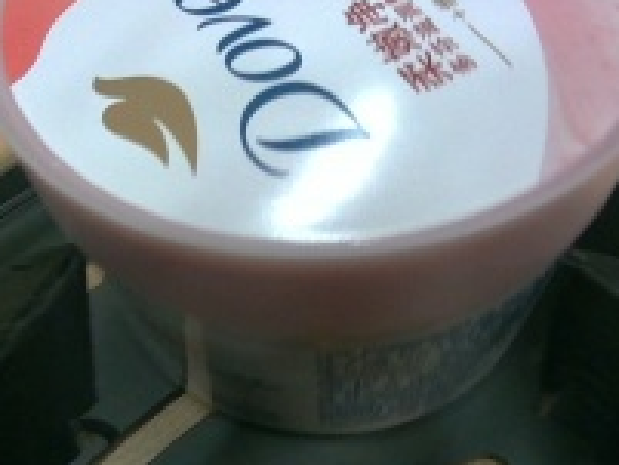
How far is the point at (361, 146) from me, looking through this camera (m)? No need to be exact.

0.08 meters

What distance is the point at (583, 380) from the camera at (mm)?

92 millimeters

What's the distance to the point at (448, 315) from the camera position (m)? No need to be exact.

0.09 meters

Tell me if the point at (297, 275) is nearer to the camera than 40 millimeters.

no

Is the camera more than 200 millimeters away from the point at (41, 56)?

no

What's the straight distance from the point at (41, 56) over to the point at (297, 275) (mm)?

46 millimeters

